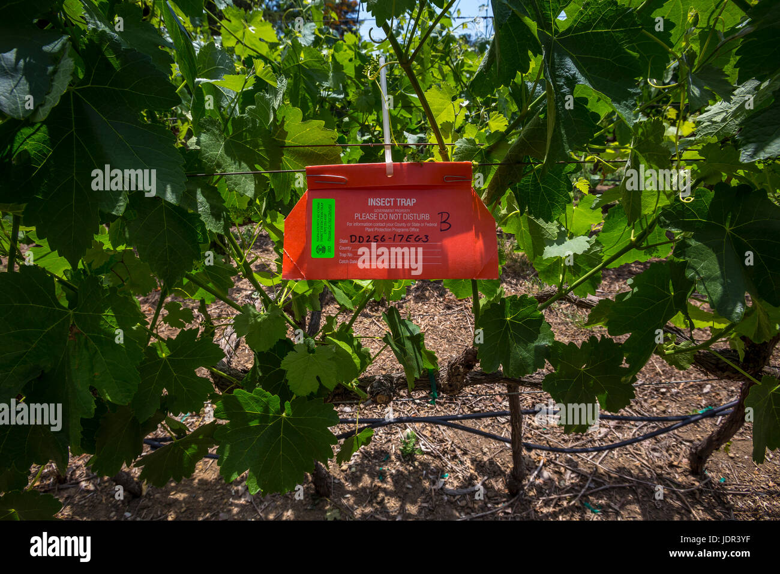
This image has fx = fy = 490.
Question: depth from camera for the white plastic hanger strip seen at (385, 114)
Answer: Looking through the camera, the white plastic hanger strip seen at (385, 114) is about 45.0 cm away.

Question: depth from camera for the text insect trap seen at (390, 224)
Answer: Looking through the camera, the text insect trap seen at (390, 224) is about 44.7 cm away.

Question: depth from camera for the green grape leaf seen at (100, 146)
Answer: Looking through the camera, the green grape leaf seen at (100, 146) is about 39.1 cm away.

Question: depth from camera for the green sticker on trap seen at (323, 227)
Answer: Looking through the camera, the green sticker on trap seen at (323, 227) is about 45.0 cm away.

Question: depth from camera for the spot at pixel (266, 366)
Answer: Looking through the camera, the spot at pixel (266, 366) is about 61.1 cm away.

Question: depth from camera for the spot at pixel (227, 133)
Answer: Looking through the camera, the spot at pixel (227, 133) is about 48.3 cm away.

